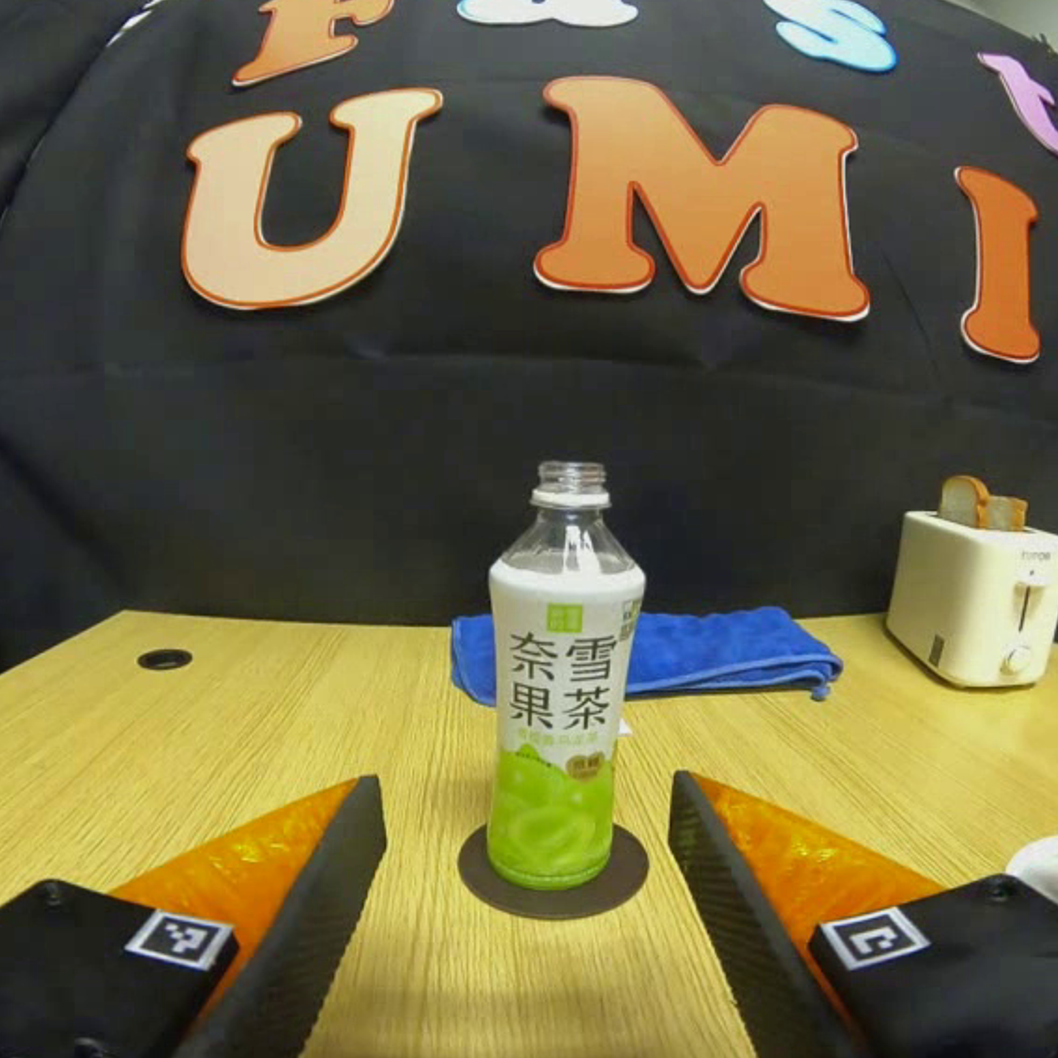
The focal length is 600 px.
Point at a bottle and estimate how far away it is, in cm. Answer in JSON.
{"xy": [568, 583], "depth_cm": 13.9}
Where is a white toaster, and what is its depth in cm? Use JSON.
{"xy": [974, 605], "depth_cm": 27.8}
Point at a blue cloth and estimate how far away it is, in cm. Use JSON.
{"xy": [709, 652], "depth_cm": 36.7}
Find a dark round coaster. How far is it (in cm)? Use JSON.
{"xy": [601, 894], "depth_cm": 16.3}
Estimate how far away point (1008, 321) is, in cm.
36.9
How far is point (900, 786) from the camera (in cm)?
20.8
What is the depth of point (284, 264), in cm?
37.7
